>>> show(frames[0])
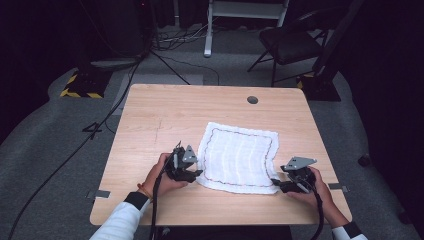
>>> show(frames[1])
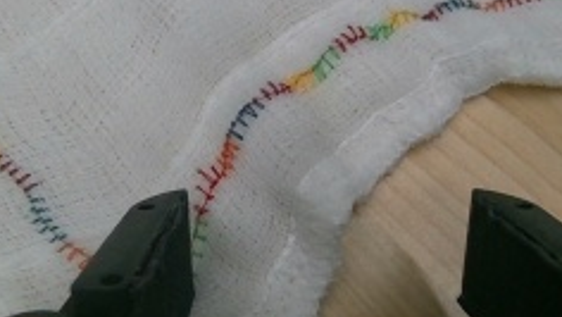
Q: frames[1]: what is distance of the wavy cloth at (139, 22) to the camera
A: approx. 134 millimeters
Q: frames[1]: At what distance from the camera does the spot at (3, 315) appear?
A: approx. 101 millimeters
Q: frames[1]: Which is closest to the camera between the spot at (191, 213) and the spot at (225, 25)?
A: the spot at (191, 213)
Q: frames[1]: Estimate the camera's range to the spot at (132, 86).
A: approx. 126 millimeters
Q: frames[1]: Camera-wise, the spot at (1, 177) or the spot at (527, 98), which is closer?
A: the spot at (1, 177)
